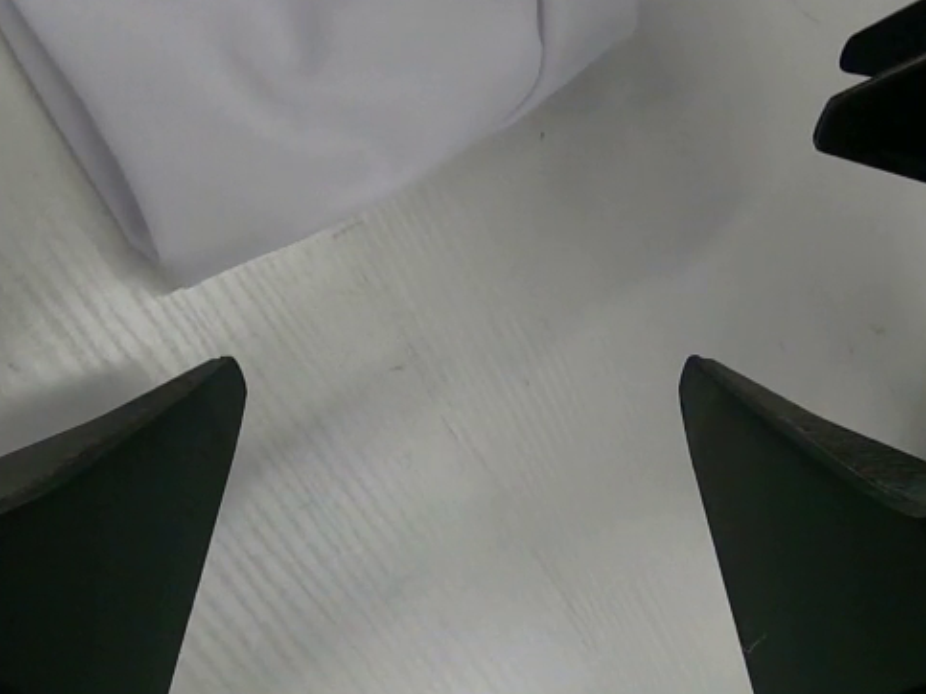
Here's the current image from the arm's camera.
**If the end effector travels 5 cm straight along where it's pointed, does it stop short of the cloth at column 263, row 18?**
yes

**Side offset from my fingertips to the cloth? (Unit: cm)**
left: 4.5

